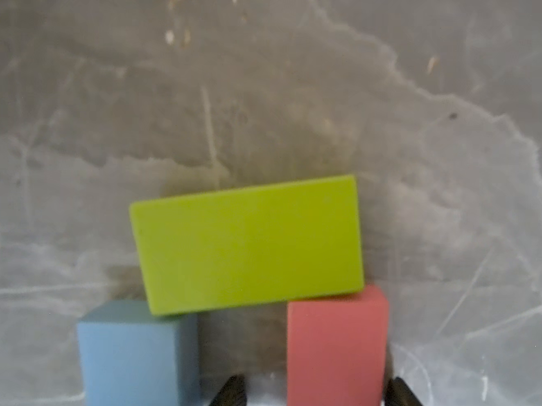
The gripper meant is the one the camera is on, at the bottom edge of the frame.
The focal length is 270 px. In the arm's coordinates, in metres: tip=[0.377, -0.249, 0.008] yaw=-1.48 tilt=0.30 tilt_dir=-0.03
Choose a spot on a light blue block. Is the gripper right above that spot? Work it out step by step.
Light blue block: pixel (133, 382)
Going straight down, the gripper lands at: (311, 393)
Offset right in the picture ≈ -0.052 m
Offset up in the picture ≈ 0.013 m
Picture right, in the arm's axes = (cos(yaw), sin(yaw)) = (cos(-1.48), sin(-1.48)) = (0.091, -0.996)
Picture up, in the arm's axes = (-sin(yaw), cos(yaw)) = (0.996, 0.091)
Move = offset right × picture right + offset up × picture up = -0.052 × (0.091, -0.996) + 0.013 × (0.996, 0.091) = (0.008, 0.053) m
New position = tip + move = (0.377, -0.249) + (0.008, 0.053) = (0.385, -0.196) m
Length of the move = √(0.008² + 0.053²) = 0.054 m
Lined up (within 0.02 m)? 0.054 ≥ 0.02, so no
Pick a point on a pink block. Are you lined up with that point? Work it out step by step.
Pink block: pixel (335, 373)
Going straight down, the gripper lands at: (311, 393)
Offset right in the picture ≈ 0.007 m
Offset up in the picture ≈ 0.015 m
Picture right, in the arm's axes = (cos(yaw), sin(yaw)) = (cos(-1.48), sin(-1.48)) = (0.091, -0.996)
Picture up, in the arm's axes = (-sin(yaw), cos(yaw)) = (0.996, 0.091)
Move = offset right × picture right + offset up × picture up = 0.007 × (0.091, -0.996) + 0.015 × (0.996, 0.091) = (0.016, -0.006) m
New position = tip + move = (0.377, -0.249) + (0.016, -0.006) = (0.393, -0.255) m
Length of the move = √(0.016² + (-0.006)²) = 0.017 m
Lined up (within 0.02 m)? 0.017 < 0.02, so yes
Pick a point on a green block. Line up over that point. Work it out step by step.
Green block: pixel (248, 243)
Going straight down, the gripper lands at: (311, 393)
Offset right in the picture ≈ -0.017 m
Offset up in the picture ≈ 0.052 m
Picture right, in the arm's axes = (cos(yaw), sin(yaw)) = (cos(-1.48), sin(-1.48)) = (0.091, -0.996)
Picture up, in the arm's axes = (-sin(yaw), cos(yaw)) = (0.996, 0.091)
Move = offset right × picture right + offset up × picture up = -0.017 × (0.091, -0.996) + 0.052 × (0.996, 0.091) = (0.050, 0.022) m
New position = tip + move = (0.377, -0.249) + (0.050, 0.022) = (0.427, -0.227) m
Length of the move = √(0.050² + 0.022²) = 0.055 m
Lined up before moving (within 0.02 m)? 0.055 ≥ 0.02, so no
